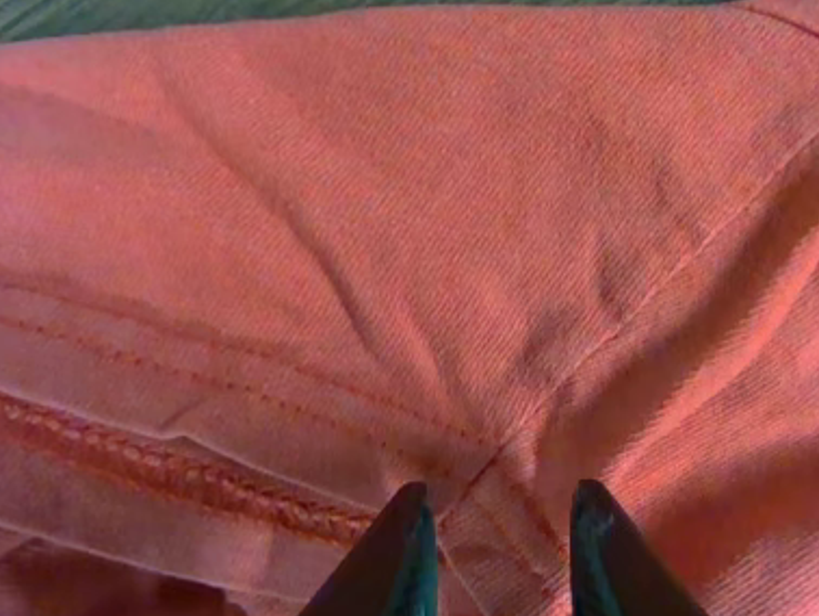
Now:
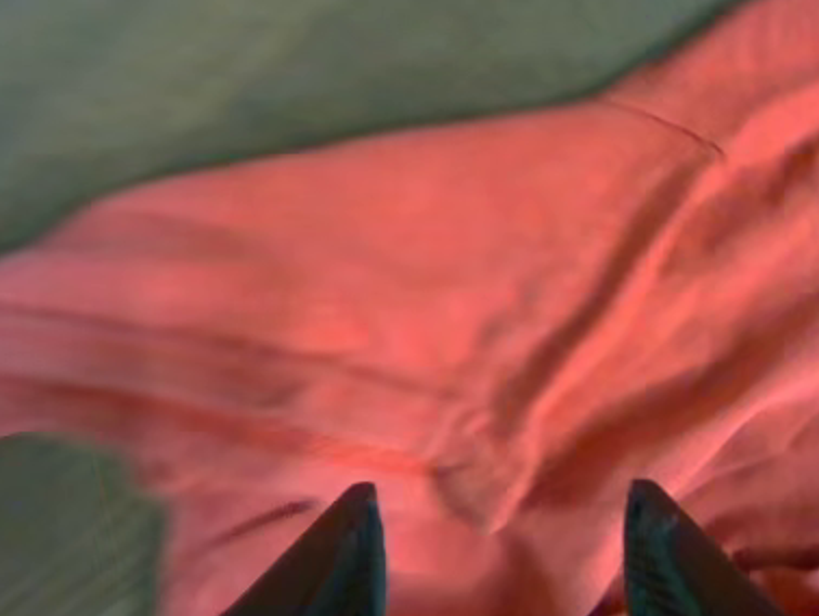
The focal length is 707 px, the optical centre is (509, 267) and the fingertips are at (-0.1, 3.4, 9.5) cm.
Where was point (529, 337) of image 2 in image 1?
[608, 347]
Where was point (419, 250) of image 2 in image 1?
[451, 199]
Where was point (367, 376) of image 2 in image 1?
[335, 385]
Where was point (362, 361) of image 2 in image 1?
[330, 359]
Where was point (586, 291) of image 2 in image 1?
[704, 285]
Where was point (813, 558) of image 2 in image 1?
out of view
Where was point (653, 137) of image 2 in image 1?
out of view
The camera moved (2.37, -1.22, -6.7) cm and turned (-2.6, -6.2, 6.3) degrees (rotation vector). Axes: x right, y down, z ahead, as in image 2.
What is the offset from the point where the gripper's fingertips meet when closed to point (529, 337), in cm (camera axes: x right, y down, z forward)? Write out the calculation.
Match in image 1: (608, 347)
Lens distortion: small
Corrected for the turn = (608, 347) rotated by (2.6, 6.2, -6.3) degrees = (693, 300)
Parallax in x = 693 - 529 = 164 px
Pixels from centre = 693 - 509 = 184 px
Depth = (focal length * move right - pixels from centre * move ahead) / parallax = (707 * 2.37 - 184 * (-6.7)) / 164 = (1675.59 - (-1232.8)) / 164 = 2908.39 / 164 = 17.7 cm
Right of the camera = (x - centre x) * depth / focal length = (529 - 509) * 17.7 / 707 = 0.5 cm
Down from the camera = (y - centre y) * depth / focal length = (337 - 267) * 17.7 / 707 = 1.8 cm
Offset = (right, down, depth) - fingertips = (0.5, 1.8, 17.7) - (-0.1, 3.4, 9.5) = (0.6, -1.6, 8.2) cm
Between the fingers? no
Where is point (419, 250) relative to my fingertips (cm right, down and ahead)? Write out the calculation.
Match in image 1: (451, 199)
Lens distortion: small
Corrected for the turn = (451, 199) rotated by (2.6, 6.2, -6.3) degrees = (519, 169)
Parallax in x = 519 - 419 = 100 px
Pixels from centre = 519 - 509 = 10 px
Depth = (focal length * move right - pixels from centre * move ahead) / parallax = (707 * 2.37 - 10 * (-6.7)) / 100 = (1675.59 - (-67)) / 100 = 1742.59 / 100 = 17.4 cm
Right of the camera = (x - centre x) * depth / focal length = (419 - 509) * 17.4 / 707 = -2.2 cm
Down from the camera = (y - centre y) * depth / focal length = (250 - 267) * 17.4 / 707 = -0.4 cm
Offset = (right, down, depth) - fingertips = (-2.2, -0.4, 17.4) - (-0.1, 3.4, 9.5) = (-2.1, -3.8, 7.9) cm
Between the fingers? no
